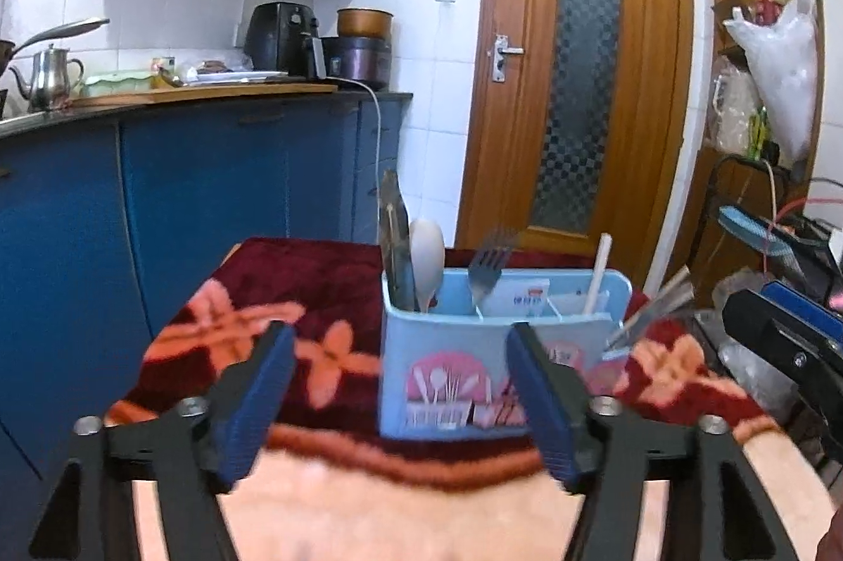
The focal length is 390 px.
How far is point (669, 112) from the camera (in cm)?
119.7
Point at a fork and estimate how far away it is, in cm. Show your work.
Pixel: (488, 265)
Opposite edges: (472, 299), (504, 228)
Span in pixels = √((504 − 472)² + (299 − 228)²) = 78 px
Physical span ≈ 5.5 cm
Depth = focal length × physical span / span in pixels = 390 × 5.5 / 78 = 27.5 cm
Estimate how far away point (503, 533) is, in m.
0.17
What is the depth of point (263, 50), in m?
1.10
